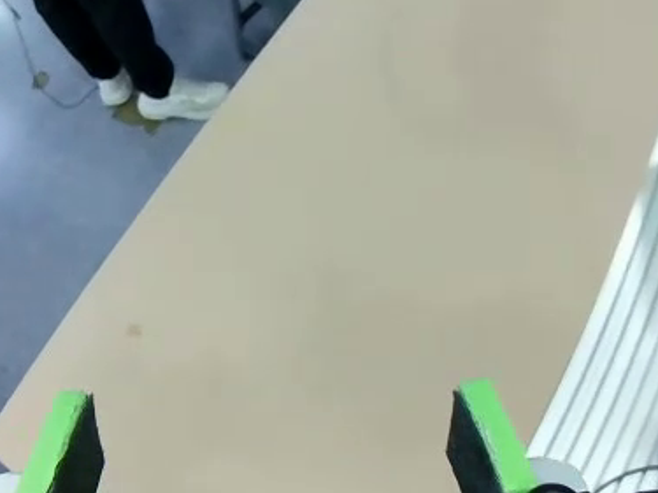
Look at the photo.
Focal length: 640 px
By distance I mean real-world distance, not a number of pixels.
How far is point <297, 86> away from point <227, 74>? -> around 123.2 centimetres
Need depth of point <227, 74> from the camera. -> around 207.5 centimetres
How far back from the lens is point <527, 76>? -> around 89.2 centimetres
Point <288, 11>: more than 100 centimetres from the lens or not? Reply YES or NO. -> YES
